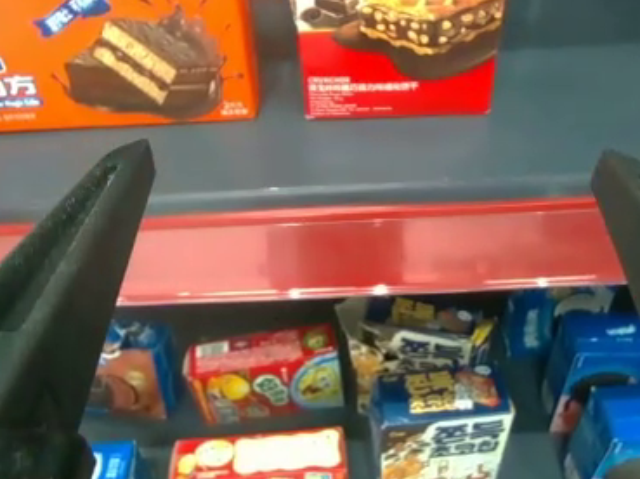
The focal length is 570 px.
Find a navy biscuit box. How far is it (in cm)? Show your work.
Location: (441, 410)
Edge pixels: (372, 428), (510, 428)
Apparent span = 510 - 372 = 138 px
Actual span ≈ 11.3 cm
Depth = focal length * actual span / apparent span = 570 * 11.3 / 138 = 46.7 cm
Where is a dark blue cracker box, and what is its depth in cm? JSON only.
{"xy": [630, 457], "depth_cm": 47.2}
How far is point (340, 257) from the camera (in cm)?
26.2
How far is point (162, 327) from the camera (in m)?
0.601
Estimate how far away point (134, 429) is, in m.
0.617
